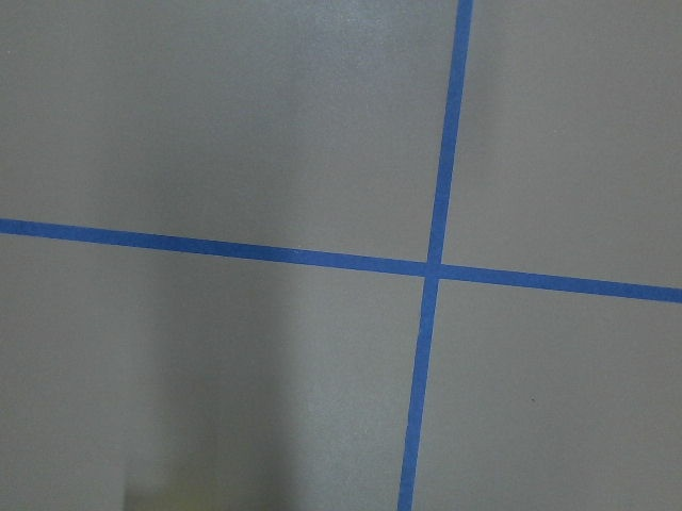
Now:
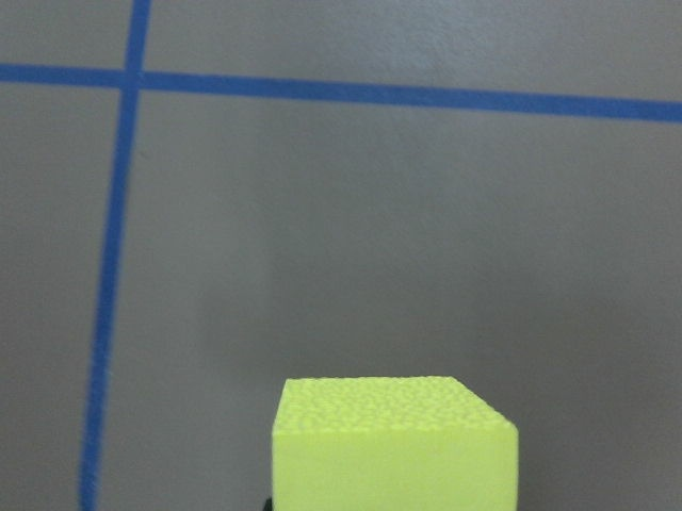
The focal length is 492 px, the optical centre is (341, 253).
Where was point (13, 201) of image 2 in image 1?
out of view
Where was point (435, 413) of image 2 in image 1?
out of view
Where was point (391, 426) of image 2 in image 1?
out of view
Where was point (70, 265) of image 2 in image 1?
out of view
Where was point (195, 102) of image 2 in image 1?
out of view
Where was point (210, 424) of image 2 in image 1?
out of view
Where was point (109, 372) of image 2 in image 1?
out of view
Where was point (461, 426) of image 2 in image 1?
out of view
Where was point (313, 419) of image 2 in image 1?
out of view
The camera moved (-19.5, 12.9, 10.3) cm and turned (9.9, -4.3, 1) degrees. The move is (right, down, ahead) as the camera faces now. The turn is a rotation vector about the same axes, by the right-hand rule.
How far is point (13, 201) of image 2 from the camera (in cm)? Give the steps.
In image 1: out of view, so can't triangulate
Depth ≈ 24.8 cm
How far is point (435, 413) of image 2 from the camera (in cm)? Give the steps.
In image 1: out of view, so can't triangulate
Depth ≈ 12.3 cm
